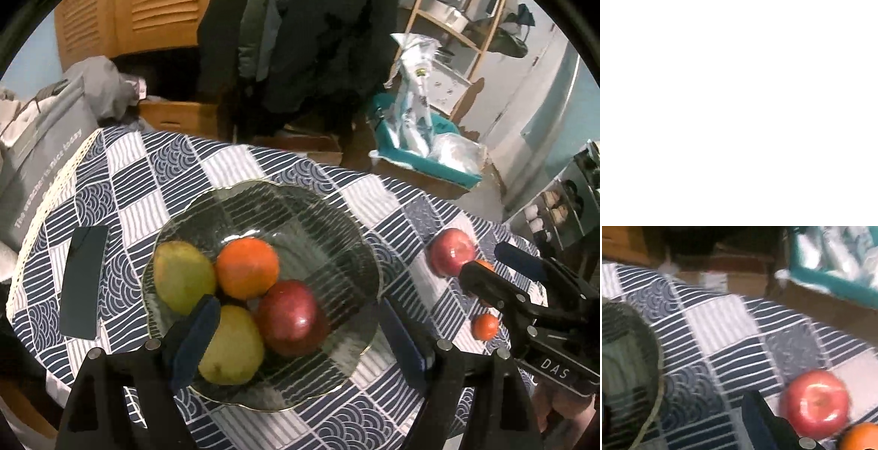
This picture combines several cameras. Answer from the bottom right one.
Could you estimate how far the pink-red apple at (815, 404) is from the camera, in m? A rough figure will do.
That's 0.22 m.
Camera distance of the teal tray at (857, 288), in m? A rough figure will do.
Somewhere near 0.44 m.
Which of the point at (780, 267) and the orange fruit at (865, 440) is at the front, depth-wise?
The orange fruit at (865, 440) is nearer the lens.
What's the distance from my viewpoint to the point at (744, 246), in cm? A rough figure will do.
72 cm, roughly.
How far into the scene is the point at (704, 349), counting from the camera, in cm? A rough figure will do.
Approximately 29 cm.
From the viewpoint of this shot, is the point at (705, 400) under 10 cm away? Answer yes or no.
no
